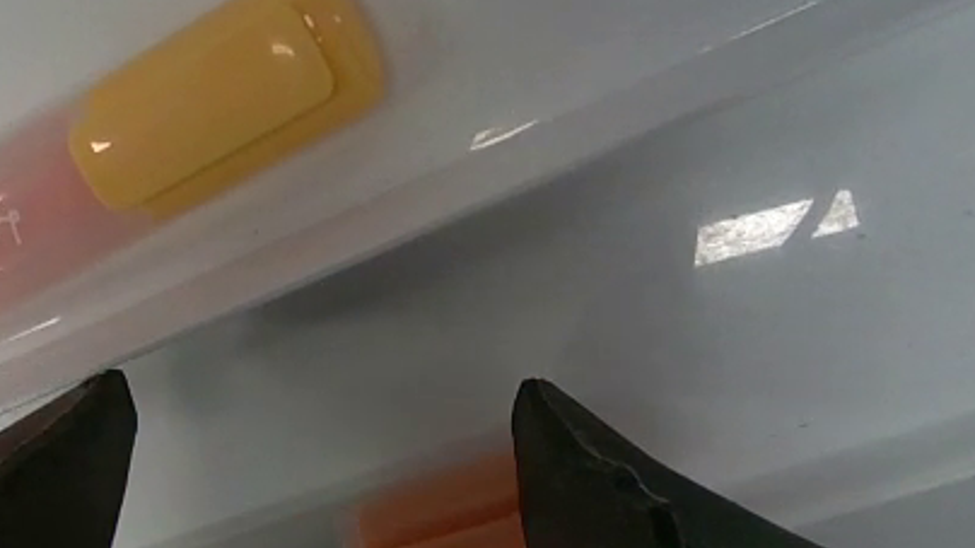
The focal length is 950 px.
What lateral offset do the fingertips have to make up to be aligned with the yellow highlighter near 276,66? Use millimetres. left: 5
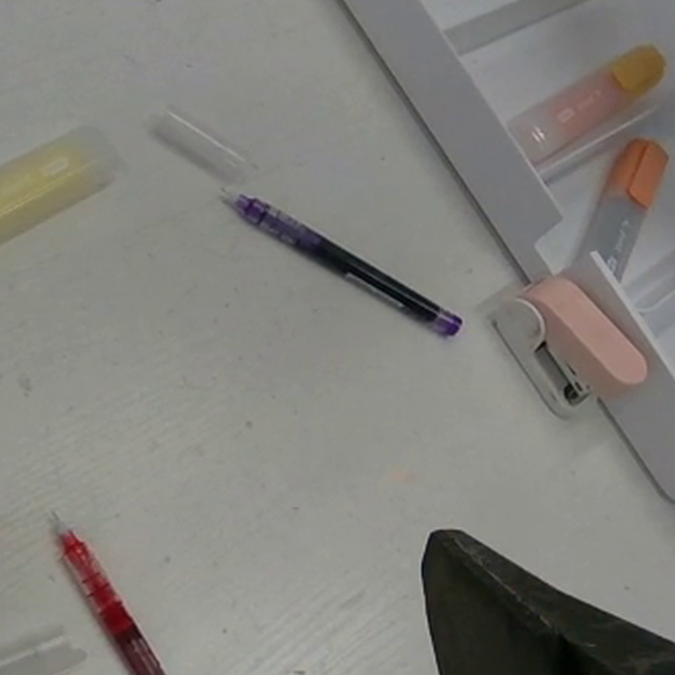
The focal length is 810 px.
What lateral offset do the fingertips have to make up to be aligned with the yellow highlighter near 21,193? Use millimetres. left: 77
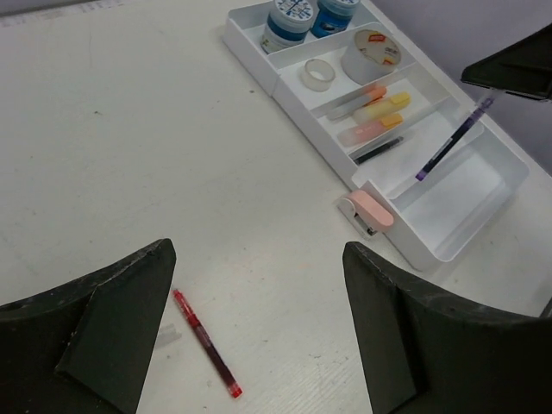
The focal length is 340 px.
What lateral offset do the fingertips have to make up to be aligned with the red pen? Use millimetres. left: 26
